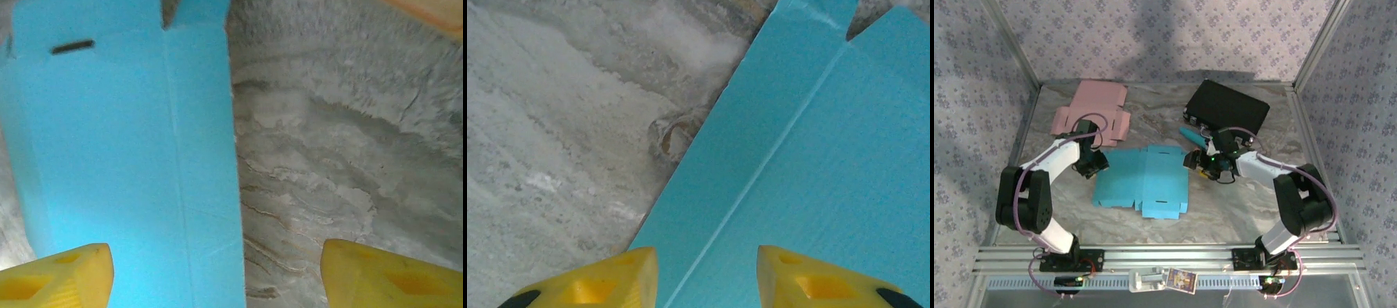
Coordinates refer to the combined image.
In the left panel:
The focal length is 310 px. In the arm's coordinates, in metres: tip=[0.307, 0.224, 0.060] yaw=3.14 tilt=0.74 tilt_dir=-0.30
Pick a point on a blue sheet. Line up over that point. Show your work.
Blue sheet: pixel (118, 148)
Going straight down, the gripper lands at: (288, 204)
Offset right in the picture ≈ -0.075 m
Offset up in the picture ≈ 0.019 m
Picture right, in the arm's axes = (cos(yaw), sin(yaw)) = (cos(3.14), sin(3.14)) = (-1.000, 0.002)
Picture up, in the arm's axes = (-sin(yaw), cos(yaw)) = (-0.002, -1.000)
Move = offset right * picture right + offset up * picture up = -0.075 * (-1.000, 0.002) + 0.019 * (-0.002, -1.000) = (0.075, -0.019) m
Target = tip + move = (0.307, 0.224) + (0.075, -0.019) = (0.382, 0.205) m
Distance to move = sqrt(0.075^2 + (-0.019)^2) = 0.077 m
Already lined up (within 0.02 m)? 0.077 >= 0.02, so no
